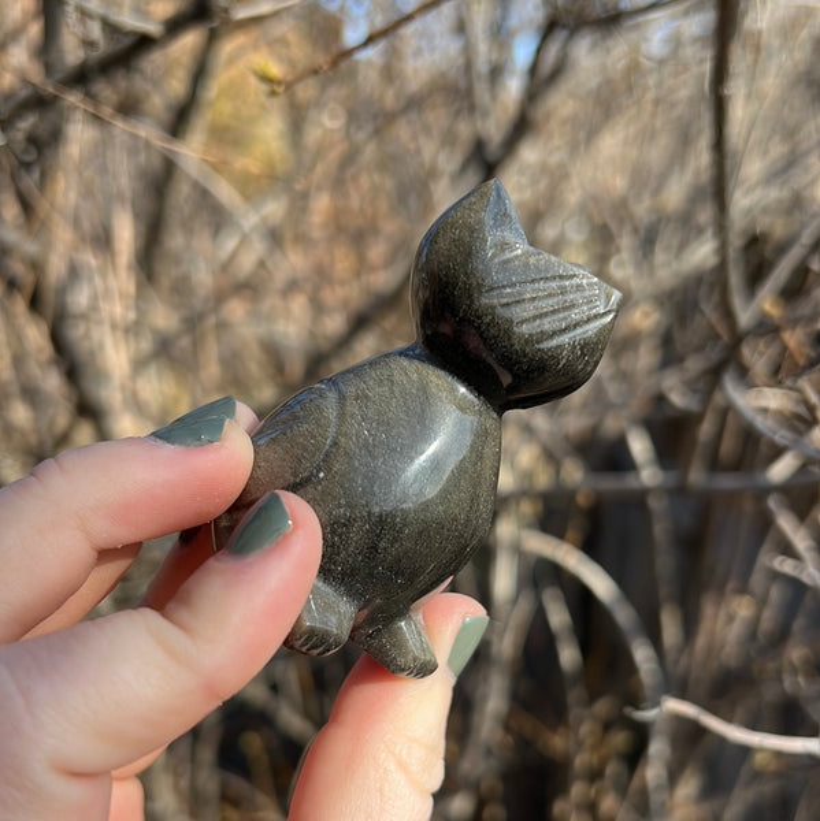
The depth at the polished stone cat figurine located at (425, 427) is 0.156 metres.
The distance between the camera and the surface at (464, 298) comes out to 0.156 metres.
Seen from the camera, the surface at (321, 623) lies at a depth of 0.156 metres.
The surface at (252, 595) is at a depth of 0.140 metres.
